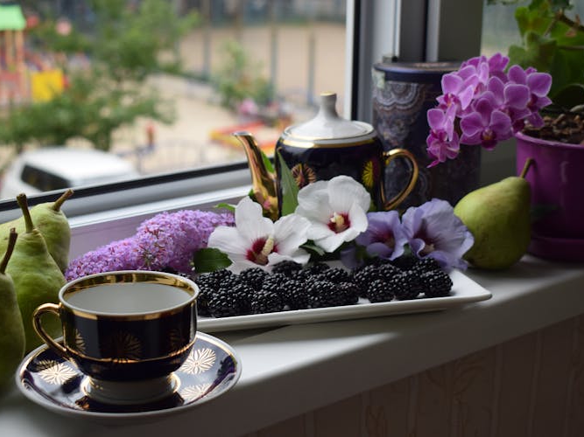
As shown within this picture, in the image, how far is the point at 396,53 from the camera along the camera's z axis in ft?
3.24

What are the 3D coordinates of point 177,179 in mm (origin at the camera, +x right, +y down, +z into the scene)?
(-140, -47, 930)

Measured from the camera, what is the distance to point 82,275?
26.5 inches

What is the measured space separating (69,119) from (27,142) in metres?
0.28

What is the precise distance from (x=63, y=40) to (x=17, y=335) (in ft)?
13.8

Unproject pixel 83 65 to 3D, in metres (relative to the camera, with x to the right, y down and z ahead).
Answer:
(-1.20, -0.89, 4.43)

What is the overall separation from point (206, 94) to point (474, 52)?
413 cm

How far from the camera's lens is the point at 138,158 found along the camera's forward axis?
4.58 meters

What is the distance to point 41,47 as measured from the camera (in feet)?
14.1

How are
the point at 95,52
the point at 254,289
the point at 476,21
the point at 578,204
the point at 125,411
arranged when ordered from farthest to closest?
1. the point at 95,52
2. the point at 476,21
3. the point at 578,204
4. the point at 254,289
5. the point at 125,411

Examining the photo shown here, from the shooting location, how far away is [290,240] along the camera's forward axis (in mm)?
745

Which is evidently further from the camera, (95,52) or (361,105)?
(95,52)

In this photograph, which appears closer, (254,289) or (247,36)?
(254,289)

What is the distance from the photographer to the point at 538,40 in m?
0.88

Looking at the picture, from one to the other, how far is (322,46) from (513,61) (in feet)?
3.15

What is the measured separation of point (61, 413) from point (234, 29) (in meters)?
4.23

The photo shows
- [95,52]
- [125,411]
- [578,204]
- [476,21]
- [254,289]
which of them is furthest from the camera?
[95,52]

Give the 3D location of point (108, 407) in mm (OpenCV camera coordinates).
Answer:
(-125, 129, 521)

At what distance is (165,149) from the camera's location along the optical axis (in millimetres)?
4843

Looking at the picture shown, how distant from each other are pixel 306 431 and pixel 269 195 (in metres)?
0.25

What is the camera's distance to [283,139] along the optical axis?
78 centimetres

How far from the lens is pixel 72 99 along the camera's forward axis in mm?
4115

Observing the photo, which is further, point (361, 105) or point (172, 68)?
point (172, 68)
